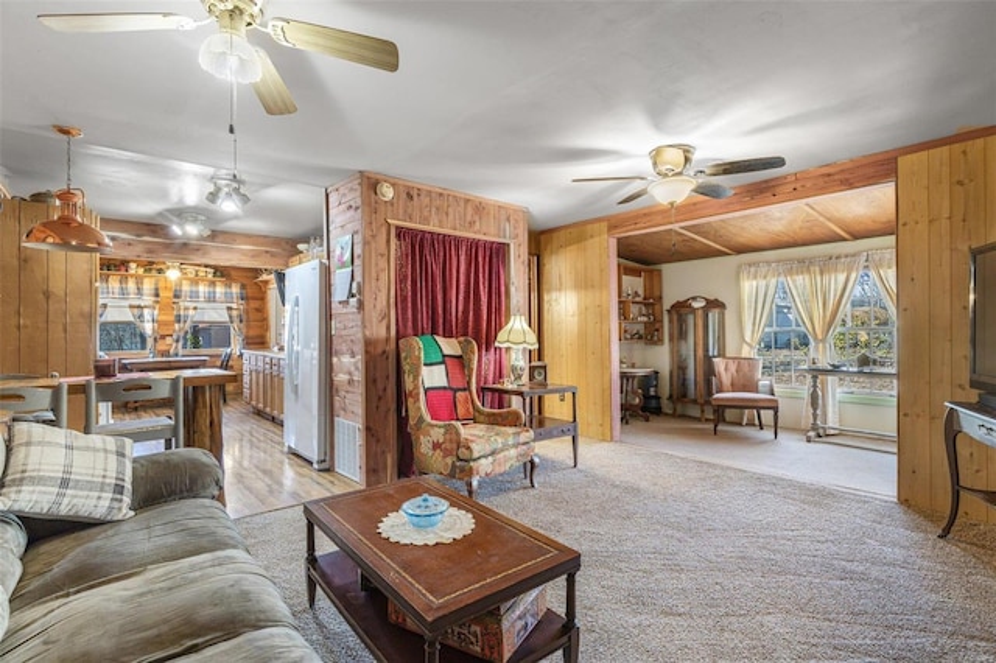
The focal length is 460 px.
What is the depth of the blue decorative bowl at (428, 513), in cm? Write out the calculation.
Opposite edges: (401, 508), (449, 508)
Actual size ≈ 17.6 cm
Size in pixels = 449 − 401 = 48 px
Distance from the camera = focal length × actual size ÷ size in pixels = 460 × 17.6 ÷ 48 = 168.7 cm
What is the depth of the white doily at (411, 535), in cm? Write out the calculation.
Opposite edges: (377, 530), (475, 524)
Actual size ≈ 35.6 cm
Size in pixels = √((475 − 377)² + (530 − 524)²) = 98 px
Distance from the camera = focal length × actual size ÷ size in pixels = 460 × 35.6 ÷ 98 = 167.1 cm
